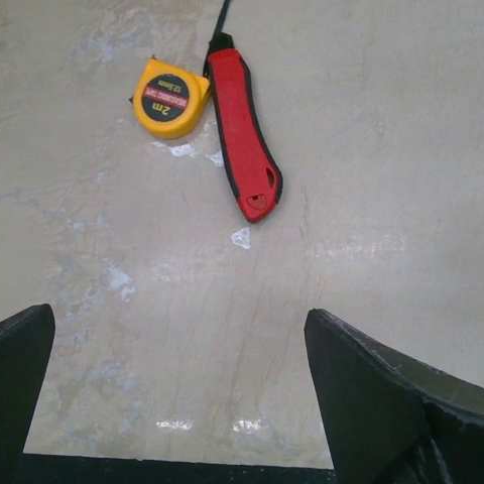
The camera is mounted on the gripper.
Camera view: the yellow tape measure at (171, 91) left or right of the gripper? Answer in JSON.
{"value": "left"}
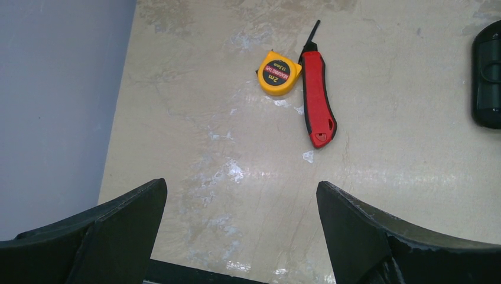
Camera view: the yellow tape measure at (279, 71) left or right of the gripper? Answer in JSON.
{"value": "right"}
